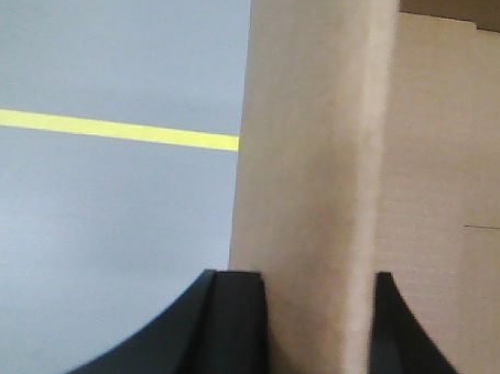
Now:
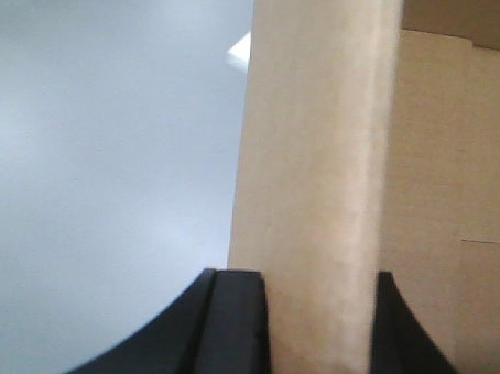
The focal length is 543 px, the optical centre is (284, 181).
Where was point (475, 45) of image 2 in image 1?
[478, 28]
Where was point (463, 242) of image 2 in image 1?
[465, 230]
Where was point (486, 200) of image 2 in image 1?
[488, 188]
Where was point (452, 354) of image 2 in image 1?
[452, 342]
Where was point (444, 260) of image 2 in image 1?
[445, 248]
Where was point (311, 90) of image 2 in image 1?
[298, 91]
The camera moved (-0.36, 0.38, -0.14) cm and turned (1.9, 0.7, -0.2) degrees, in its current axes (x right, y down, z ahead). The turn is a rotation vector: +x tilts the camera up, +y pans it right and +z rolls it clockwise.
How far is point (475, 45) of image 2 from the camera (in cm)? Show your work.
Same point in image 1: (478, 28)
Lens distortion: small
With the camera's turn undone = (478, 28) rotated by (-1.9, -0.7, 0.2) degrees = (469, 49)
Parallax in x = 469 - 475 = -6 px, too small to triangulate
Estimated depth ≈ 34.9 cm
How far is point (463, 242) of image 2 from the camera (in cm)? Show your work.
Same point in image 1: (465, 230)
Lens distortion: small
With the camera's turn undone = (465, 230) rotated by (-1.9, -0.7, 0.2) degrees = (458, 249)
Parallax in y = 249 - 242 = 7 px, too small to triangulate
Estimated depth ≈ 33.4 cm
